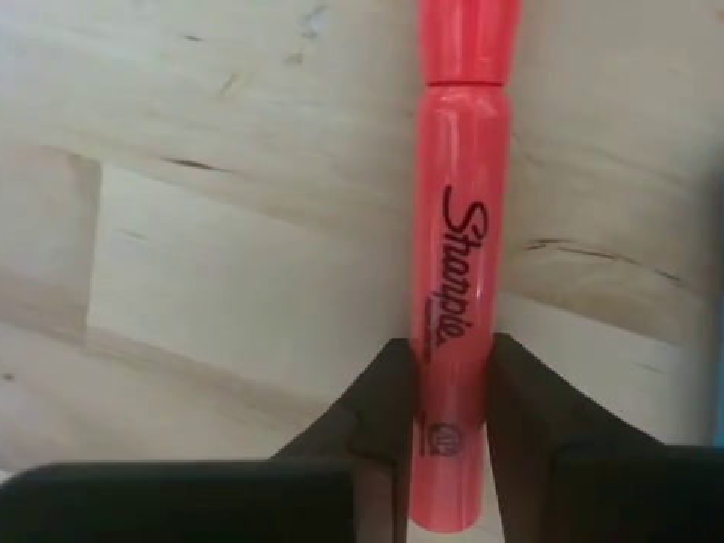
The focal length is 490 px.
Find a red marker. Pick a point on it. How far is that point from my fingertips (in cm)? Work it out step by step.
Where the fingertips would meet: pixel (443, 358), depth: about 10.9 cm
Red marker: pixel (469, 27), depth: about 7.8 cm
Forward = object depth - fingertip depth = 7.8 - 10.9 = -3.1 cm
Right of the fingertips: about 0.1 cm
Down from the fingertips: about -5.8 cm
Distance = sqrt(forward^2 + right^2 + down^2) = sqrt((-3.1)^2 + 0.1^2 + (-5.8)^2) = 6.6 cm
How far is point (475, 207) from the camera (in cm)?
8.5
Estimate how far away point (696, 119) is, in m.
0.10
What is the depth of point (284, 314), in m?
0.11
